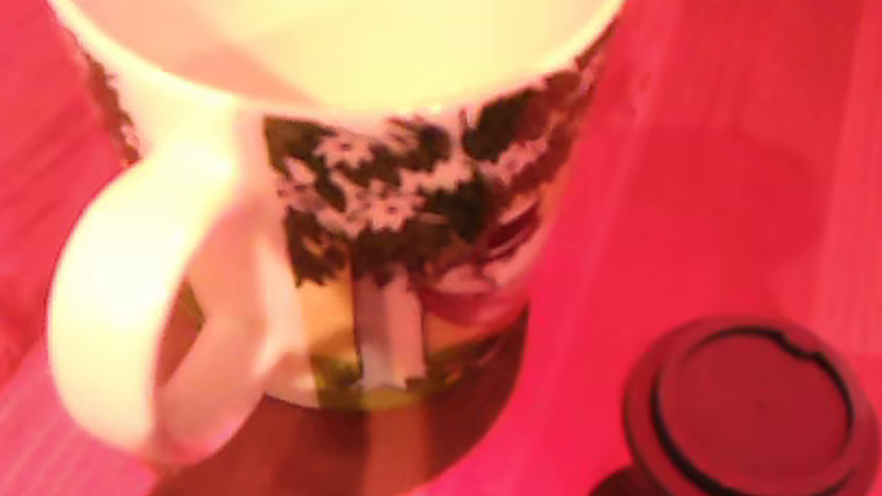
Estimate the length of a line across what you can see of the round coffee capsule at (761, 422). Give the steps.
Physical size ≈ 3.6 cm
Endpoints: (628, 390), (878, 451)
Apparent size = √((878 − 628)² + (451 − 390)²) = 257 px
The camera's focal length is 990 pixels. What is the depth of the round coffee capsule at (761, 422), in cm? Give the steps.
Distance from the camera = focal length × physical size / apparent size = 990 × 3.6 / 257 = 13.9 cm
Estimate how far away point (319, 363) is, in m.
0.164
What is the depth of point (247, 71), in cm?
19.1
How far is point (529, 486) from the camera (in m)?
0.176
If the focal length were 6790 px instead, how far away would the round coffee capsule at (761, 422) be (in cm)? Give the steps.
Distance from the camera = focal length × physical size / apparent size = 6790 × 3.6 / 257 = 95.1 cm
